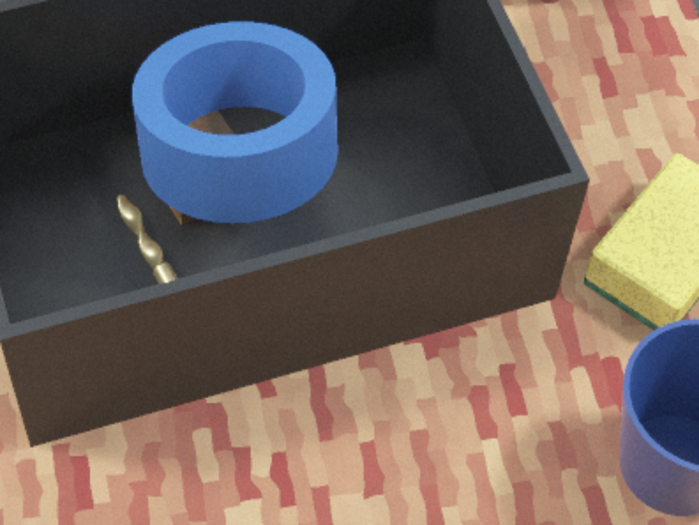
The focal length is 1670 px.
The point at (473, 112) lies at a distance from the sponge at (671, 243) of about 14 cm.
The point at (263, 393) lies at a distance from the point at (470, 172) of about 19 cm.
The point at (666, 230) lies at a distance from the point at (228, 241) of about 24 cm.
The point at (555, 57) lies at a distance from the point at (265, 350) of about 28 cm.
